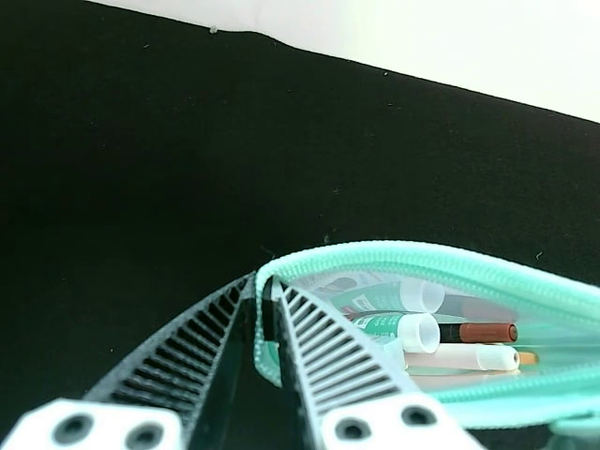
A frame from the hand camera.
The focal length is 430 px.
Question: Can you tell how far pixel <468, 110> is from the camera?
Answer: Pixel <468, 110> sits about 283 millimeters away.

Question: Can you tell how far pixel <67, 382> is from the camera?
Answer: Pixel <67, 382> sits about 234 millimeters away.

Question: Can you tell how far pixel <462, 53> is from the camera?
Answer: Pixel <462, 53> sits about 287 millimeters away.

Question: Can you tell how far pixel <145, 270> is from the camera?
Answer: Pixel <145, 270> sits about 248 millimeters away.

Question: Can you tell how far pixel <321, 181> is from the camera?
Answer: Pixel <321, 181> sits about 267 millimeters away.

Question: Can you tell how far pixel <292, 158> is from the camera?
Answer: Pixel <292, 158> sits about 267 millimeters away.

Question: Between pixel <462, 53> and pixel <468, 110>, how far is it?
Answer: Looks like 39 millimeters.

